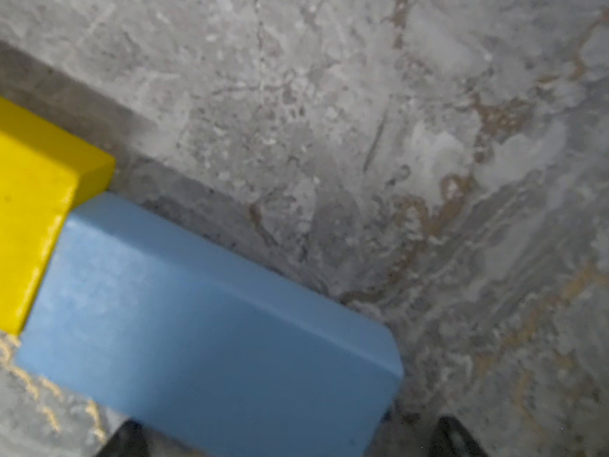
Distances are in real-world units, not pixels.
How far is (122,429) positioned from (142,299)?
2.9 centimetres

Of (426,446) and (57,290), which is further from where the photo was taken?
(426,446)

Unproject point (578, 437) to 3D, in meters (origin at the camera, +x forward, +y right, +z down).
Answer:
(0.104, 0.056, 0.039)

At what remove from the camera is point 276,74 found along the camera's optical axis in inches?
3.39

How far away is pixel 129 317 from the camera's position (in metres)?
0.080

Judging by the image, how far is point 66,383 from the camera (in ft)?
0.271

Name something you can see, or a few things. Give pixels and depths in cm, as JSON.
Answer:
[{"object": "light blue block", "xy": [215, 350], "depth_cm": 8.1}]

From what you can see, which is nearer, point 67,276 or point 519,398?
point 67,276

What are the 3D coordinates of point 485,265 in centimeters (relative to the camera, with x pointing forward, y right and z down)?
(9.4, 3.5, 0.6)

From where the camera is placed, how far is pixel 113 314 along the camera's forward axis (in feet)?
0.261

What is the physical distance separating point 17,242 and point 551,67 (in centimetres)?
9.6

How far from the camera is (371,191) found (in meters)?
0.091

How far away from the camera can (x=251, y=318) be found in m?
0.080

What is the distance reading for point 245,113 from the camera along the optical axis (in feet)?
0.287

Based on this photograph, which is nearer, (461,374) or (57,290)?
(57,290)

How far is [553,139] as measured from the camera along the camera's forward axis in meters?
0.088

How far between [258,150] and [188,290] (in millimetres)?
27
